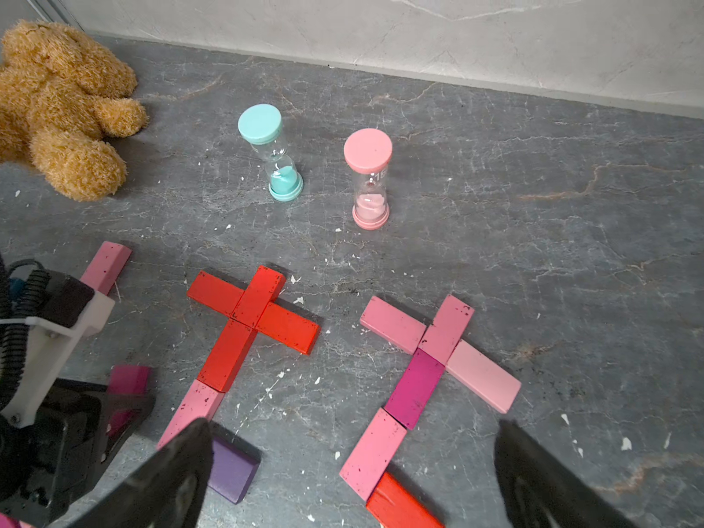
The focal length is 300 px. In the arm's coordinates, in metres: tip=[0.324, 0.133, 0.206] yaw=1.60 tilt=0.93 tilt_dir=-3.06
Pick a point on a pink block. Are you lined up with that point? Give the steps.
Pink block: at (368, 460)
Going straight down, the gripper lands at: (373, 426)
Gap right in the picture ≈ -0.004 m
Gap up in the picture ≈ -0.024 m
Picture right, in the arm's axes = (cos(yaw), sin(yaw)) = (cos(1.60), sin(1.60)) = (-0.029, 1.000)
Picture up, in the arm's axes = (-sin(yaw), cos(yaw)) = (-1.000, -0.029)
Move = gap right × picture right + gap up × picture up = -0.004 × (-0.029, 1.000) + (-0.024) × (-1.000, -0.029) = (0.024, -0.003) m
New position = tip + move = (0.324, 0.133) + (0.024, -0.003) = (0.348, 0.130) m
Length of the move = √(0.024² + (-0.003)²) = 0.024 m
Lined up (within 0.02 m)? 0.024 ≥ 0.02, so no
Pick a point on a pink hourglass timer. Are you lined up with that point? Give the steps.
Pink hourglass timer: at (368, 147)
Going straight down, the gripper lands at: (373, 426)
Gap right in the picture ≈ 0.001 m
Gap up in the picture ≈ 0.209 m
Picture right, in the arm's axes = (cos(yaw), sin(yaw)) = (cos(1.60), sin(1.60)) = (-0.029, 1.000)
Picture up, in the arm's axes = (-sin(yaw), cos(yaw)) = (-1.000, -0.029)
Move = gap right × picture right + gap up × picture up = 0.001 × (-0.029, 1.000) + 0.209 × (-1.000, -0.029) = (-0.209, -0.005) m
New position = tip + move = (0.324, 0.133) + (-0.209, -0.005) = (0.115, 0.128) m
Length of the move = √((-0.209)² + (-0.005)²) = 0.209 m
Lined up (within 0.02 m)? 0.209 ≥ 0.02, so no
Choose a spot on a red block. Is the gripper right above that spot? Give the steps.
Red block: at (224, 361)
Going straight down, the gripper lands at: (373, 426)
Gap right in the picture ≈ -0.143 m
Gap up in the picture ≈ 0.050 m
Picture right, in the arm's axes = (cos(yaw), sin(yaw)) = (cos(1.60), sin(1.60)) = (-0.029, 1.000)
Picture up, in the arm's axes = (-sin(yaw), cos(yaw)) = (-1.000, -0.029)
Move = gap right × picture right + gap up × picture up = -0.143 × (-0.029, 1.000) + 0.050 × (-1.000, -0.029) = (-0.046, -0.144) m
New position = tip + move = (0.324, 0.133) + (-0.046, -0.144) = (0.278, -0.011) m
Length of the move = √((-0.046)² + (-0.144)²) = 0.151 m
Lined up (within 0.02 m)? 0.151 ≥ 0.02, so no
